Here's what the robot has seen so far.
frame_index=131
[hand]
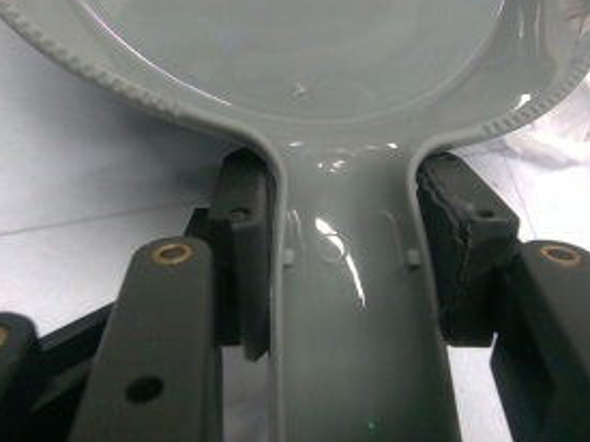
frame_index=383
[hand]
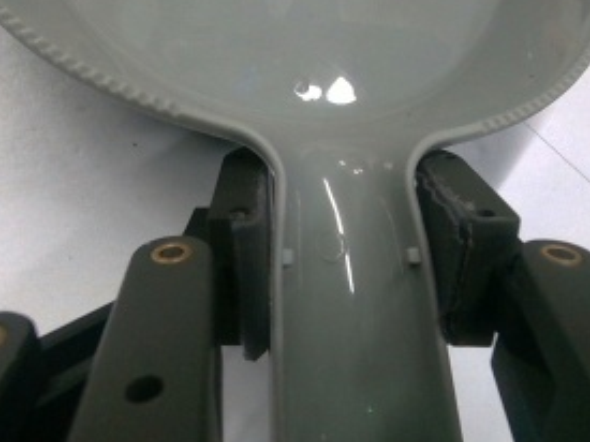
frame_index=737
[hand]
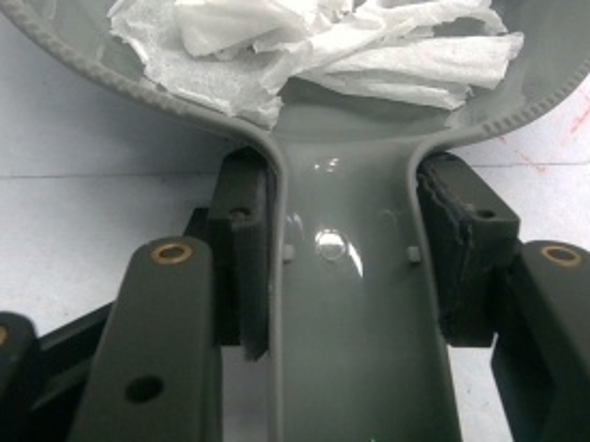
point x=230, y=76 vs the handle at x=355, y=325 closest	The handle at x=355, y=325.
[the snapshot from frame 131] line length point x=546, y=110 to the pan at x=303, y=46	6.2 centimeters.
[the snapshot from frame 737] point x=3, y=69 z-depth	12.3 centimeters.
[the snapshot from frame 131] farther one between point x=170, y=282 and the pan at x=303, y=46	The pan at x=303, y=46.
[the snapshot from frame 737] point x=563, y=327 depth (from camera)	6.1 centimeters.
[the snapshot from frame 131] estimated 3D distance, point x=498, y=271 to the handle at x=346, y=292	2.6 centimeters.
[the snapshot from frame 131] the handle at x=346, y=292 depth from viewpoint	8.4 centimeters.
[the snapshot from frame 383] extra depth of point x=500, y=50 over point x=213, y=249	4.9 centimeters.
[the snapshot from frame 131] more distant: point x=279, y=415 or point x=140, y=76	Point x=140, y=76.
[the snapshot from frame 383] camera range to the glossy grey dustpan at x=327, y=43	13.0 centimeters.
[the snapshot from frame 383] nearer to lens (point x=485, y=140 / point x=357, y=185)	Point x=357, y=185.
